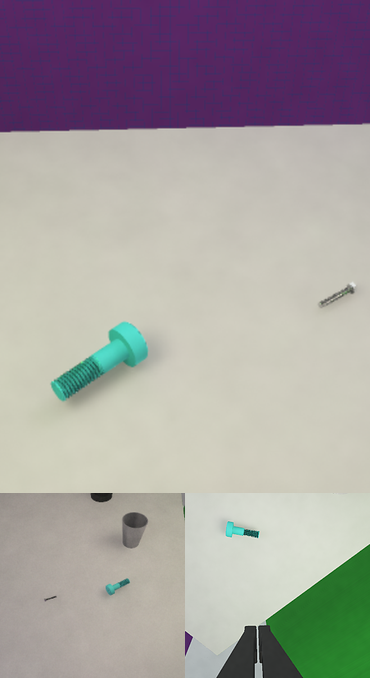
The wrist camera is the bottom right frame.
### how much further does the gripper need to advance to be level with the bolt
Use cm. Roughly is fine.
About 30 centimetres

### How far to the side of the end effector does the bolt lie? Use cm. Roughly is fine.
Left by 3 centimetres

